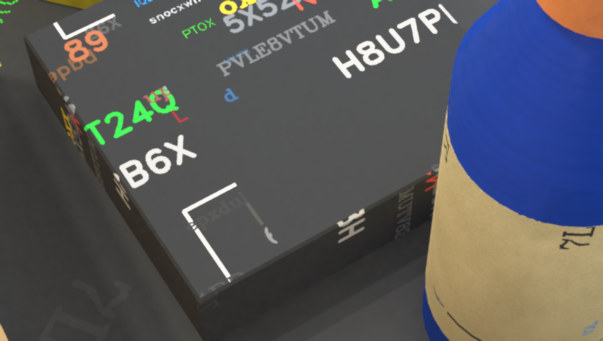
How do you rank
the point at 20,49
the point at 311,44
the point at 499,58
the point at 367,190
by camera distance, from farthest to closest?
the point at 20,49 > the point at 311,44 > the point at 367,190 > the point at 499,58

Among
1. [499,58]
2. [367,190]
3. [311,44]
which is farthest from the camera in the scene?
[311,44]

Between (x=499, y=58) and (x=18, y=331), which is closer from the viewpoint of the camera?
(x=499, y=58)

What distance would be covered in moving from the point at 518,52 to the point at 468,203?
1.82 inches

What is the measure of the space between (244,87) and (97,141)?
0.149 ft

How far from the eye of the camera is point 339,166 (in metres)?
0.388

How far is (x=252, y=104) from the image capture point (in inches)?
15.74

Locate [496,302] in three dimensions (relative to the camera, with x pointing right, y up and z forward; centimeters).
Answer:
(4.7, -3.2, 33.7)

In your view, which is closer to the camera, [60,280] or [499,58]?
[499,58]

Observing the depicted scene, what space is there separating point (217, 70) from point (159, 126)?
0.026 metres

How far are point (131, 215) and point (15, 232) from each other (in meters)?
0.039

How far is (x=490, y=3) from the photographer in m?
0.454

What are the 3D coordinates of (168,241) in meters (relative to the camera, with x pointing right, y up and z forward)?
(-0.036, -0.019, 0.375)

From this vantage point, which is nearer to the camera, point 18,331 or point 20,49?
point 18,331

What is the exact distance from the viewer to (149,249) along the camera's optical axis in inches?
15.51

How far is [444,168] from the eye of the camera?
326 mm

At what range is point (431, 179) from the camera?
0.389 metres

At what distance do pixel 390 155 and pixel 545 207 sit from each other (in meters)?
0.098

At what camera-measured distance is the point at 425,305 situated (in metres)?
0.384

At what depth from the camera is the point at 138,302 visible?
15.55 inches

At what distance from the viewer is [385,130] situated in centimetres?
39.4

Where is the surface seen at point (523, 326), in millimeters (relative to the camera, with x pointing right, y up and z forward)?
(54, -38, 342)
